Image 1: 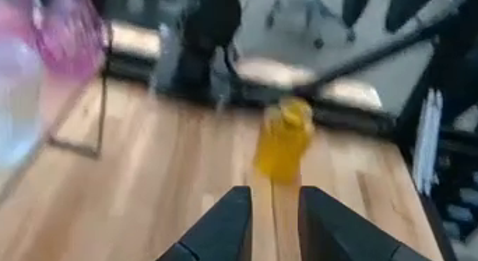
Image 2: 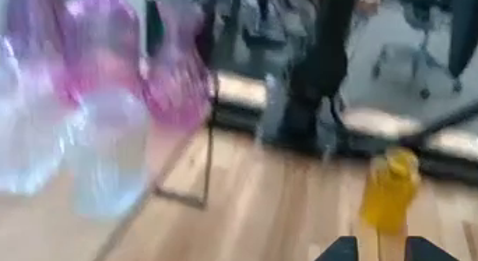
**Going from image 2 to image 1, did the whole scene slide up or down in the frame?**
Up.

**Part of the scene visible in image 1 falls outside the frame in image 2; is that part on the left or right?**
Right.

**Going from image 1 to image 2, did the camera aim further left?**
Yes.

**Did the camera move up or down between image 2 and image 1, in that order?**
Down.

